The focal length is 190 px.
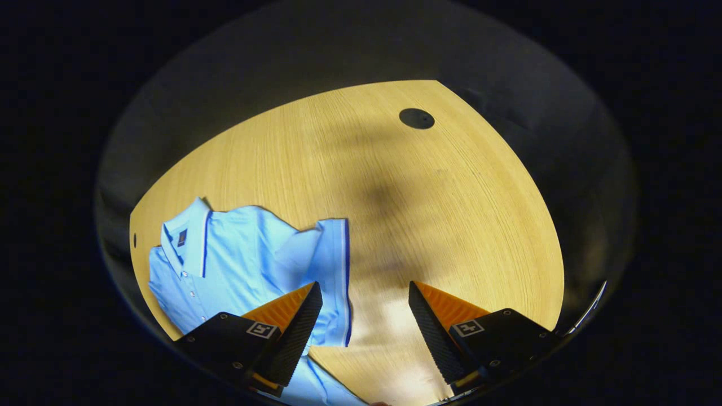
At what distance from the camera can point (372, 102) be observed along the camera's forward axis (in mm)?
245

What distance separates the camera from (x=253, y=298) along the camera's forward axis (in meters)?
0.150

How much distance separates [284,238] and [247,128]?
0.817 ft

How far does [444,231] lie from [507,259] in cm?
9.2

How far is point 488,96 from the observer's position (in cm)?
26.9

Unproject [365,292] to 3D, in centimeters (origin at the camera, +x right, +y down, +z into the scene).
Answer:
(0.3, 8.9, 15.0)

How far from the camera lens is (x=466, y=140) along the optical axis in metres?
0.208

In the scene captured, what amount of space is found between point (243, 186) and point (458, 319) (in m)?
0.271

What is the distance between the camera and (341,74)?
23.1 centimetres

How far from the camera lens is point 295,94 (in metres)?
0.254

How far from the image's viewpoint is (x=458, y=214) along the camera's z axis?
0.171 meters

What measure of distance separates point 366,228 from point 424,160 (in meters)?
0.113

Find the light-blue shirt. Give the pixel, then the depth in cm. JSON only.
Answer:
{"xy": [248, 265], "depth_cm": 16.5}

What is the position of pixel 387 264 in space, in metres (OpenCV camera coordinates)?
(0.023, 0.060, 0.159)

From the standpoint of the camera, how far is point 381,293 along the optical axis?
0.149 meters

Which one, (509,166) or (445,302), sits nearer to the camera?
(445,302)

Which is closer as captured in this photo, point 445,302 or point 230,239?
point 445,302

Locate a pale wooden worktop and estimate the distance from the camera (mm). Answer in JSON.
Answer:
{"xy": [451, 213], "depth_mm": 172}

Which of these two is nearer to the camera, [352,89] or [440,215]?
[440,215]
